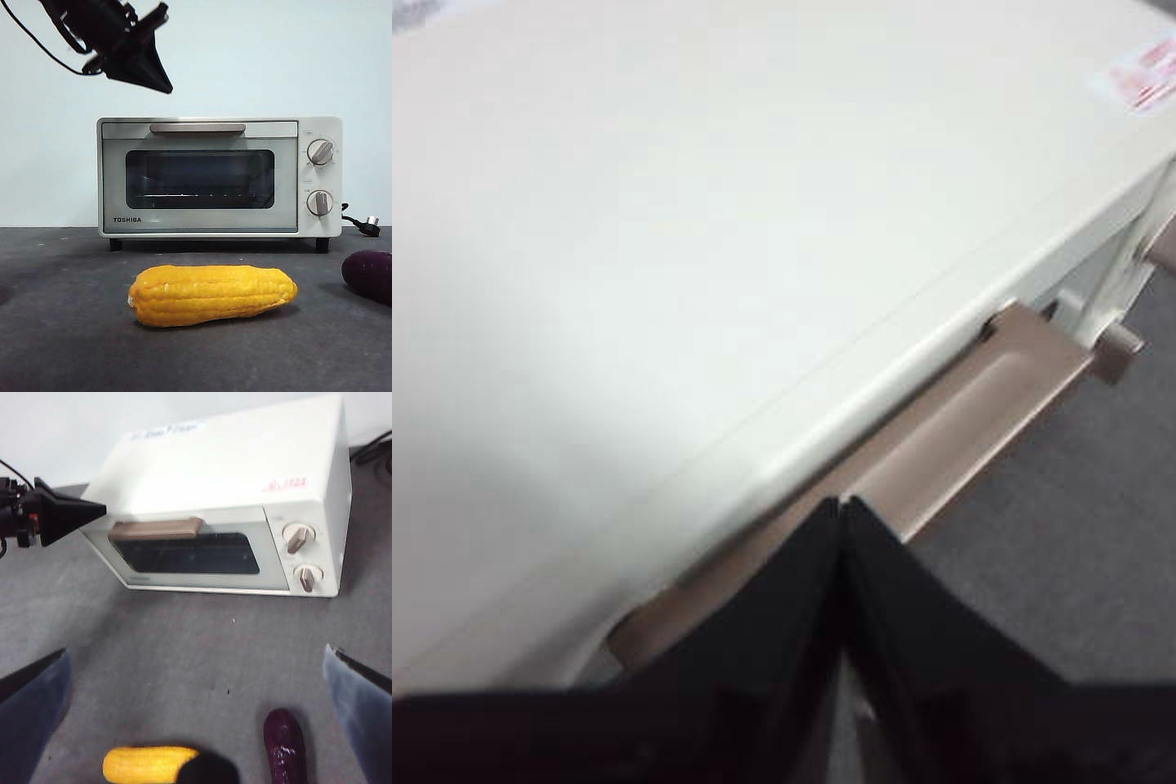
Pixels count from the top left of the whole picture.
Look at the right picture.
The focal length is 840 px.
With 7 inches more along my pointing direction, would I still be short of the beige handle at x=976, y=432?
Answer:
Nope.
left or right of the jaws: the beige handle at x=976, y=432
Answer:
Pretty sure it's right.
